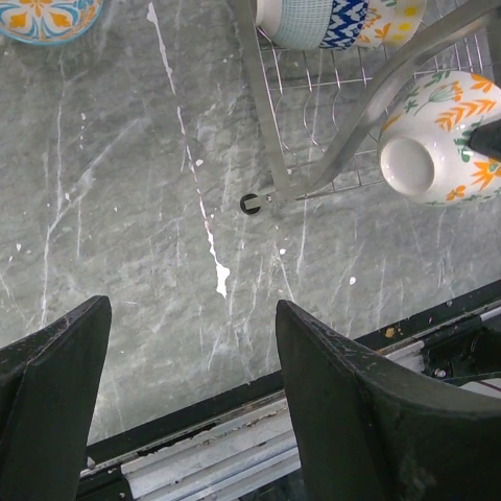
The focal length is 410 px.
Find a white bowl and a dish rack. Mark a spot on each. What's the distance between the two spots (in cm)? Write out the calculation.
White bowl: at (429, 164), depth ~ 31.7 cm
Dish rack: at (319, 101), depth ~ 50.0 cm
Offset across the image ~ 12.1 cm
Depth offset = 50.0 - 31.7 = 18.3 cm
Total distance = sqrt(offset across the image**2 + depth offset**2) = sqrt(12.1**2 + 18.3**2) = 21.9 cm
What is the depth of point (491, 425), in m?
0.042
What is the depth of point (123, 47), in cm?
42.4
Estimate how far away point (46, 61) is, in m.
0.399
